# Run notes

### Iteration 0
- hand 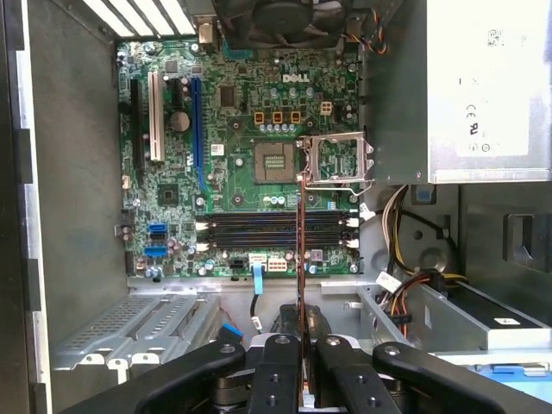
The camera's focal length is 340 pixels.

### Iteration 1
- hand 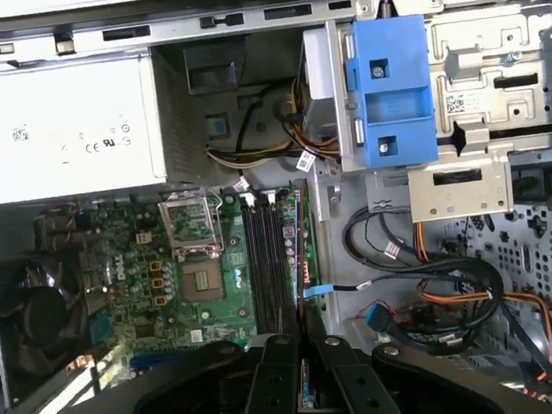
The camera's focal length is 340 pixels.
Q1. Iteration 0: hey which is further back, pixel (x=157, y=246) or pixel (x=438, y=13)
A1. Pixel (x=157, y=246), it's more distant.

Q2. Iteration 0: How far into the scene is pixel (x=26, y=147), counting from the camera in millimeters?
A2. Pixel (x=26, y=147) sits about 198 millimeters away.


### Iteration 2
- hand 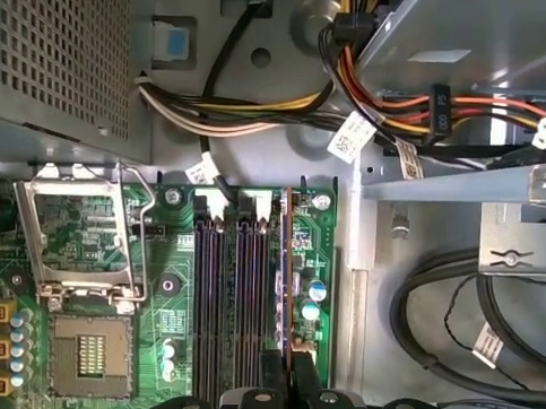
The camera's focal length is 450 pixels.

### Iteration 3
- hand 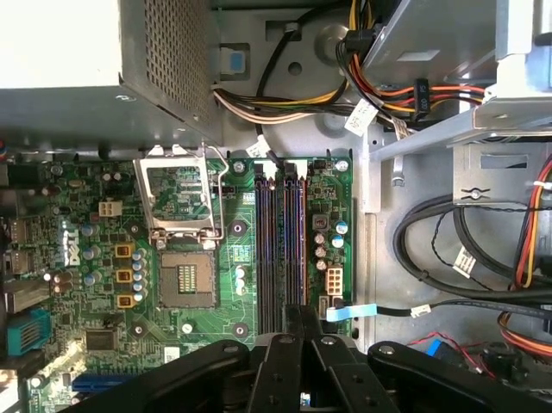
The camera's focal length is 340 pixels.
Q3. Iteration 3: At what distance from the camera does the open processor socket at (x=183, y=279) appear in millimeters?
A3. About 247 millimeters from the camera.

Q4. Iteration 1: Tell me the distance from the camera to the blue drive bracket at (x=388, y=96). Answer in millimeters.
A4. Its depth is about 196 millimeters.

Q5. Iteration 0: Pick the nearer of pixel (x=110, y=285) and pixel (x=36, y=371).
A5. That's pixel (x=36, y=371).

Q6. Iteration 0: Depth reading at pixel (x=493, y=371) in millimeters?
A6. Close to 209 millimeters.

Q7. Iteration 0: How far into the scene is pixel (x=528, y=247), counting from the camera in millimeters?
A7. About 210 millimeters from the camera.

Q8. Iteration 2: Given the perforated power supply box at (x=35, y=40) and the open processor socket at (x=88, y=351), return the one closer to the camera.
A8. The perforated power supply box is closest.

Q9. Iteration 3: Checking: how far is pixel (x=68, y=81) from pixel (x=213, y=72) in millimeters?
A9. ~139 millimeters

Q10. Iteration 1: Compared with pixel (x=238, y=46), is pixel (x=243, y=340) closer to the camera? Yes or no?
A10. No.

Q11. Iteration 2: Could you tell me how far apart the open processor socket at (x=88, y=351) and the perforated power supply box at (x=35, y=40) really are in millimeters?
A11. I get 161 millimeters.

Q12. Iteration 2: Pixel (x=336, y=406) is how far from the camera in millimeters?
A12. That's 111 millimeters.

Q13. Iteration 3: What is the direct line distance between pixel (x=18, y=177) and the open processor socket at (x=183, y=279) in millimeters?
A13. It comes to 130 millimeters.

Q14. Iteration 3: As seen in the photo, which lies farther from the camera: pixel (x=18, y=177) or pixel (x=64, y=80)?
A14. Pixel (x=18, y=177), it's more distant.

